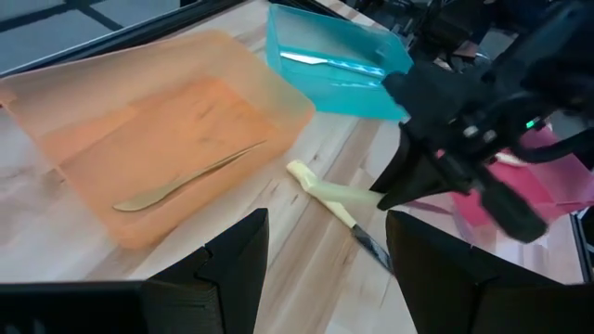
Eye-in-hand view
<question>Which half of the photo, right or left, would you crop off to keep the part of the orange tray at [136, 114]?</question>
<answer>Right</answer>
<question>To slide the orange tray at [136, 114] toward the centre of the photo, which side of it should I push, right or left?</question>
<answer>Left</answer>
